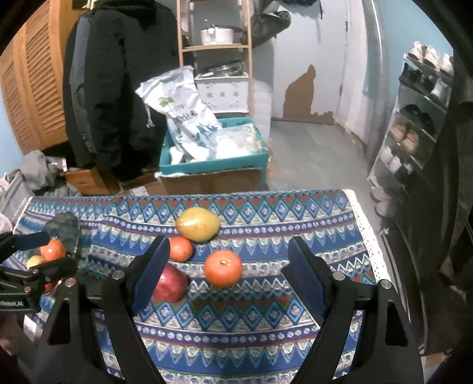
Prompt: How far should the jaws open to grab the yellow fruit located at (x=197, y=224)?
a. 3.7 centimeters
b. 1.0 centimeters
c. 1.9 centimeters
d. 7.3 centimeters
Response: d

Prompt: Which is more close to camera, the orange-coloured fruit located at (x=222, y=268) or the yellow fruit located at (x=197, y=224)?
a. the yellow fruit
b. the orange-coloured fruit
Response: b

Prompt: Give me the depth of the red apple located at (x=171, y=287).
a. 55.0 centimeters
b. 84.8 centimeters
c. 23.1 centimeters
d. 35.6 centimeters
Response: c

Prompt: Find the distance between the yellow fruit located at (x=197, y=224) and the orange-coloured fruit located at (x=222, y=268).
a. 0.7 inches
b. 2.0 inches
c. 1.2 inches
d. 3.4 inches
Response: d

